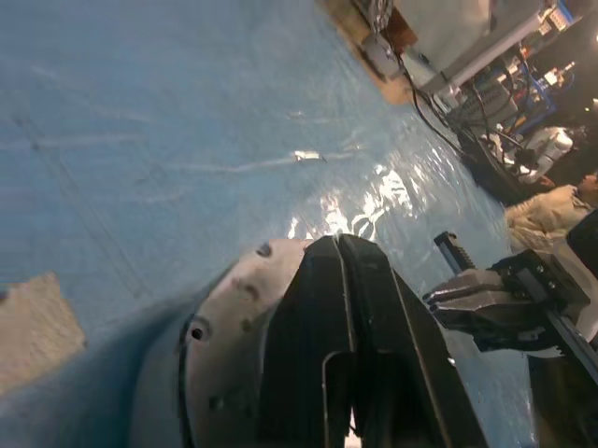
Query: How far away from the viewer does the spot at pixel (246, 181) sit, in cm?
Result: The camera's distance to the spot at pixel (246, 181) comes out to 20.0 centimetres.
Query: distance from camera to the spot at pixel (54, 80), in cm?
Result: The camera sees the spot at pixel (54, 80) at a depth of 14.5 centimetres.
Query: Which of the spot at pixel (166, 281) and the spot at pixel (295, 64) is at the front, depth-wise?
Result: In the depth comparison of the spot at pixel (166, 281) and the spot at pixel (295, 64), the closer one is the spot at pixel (166, 281).
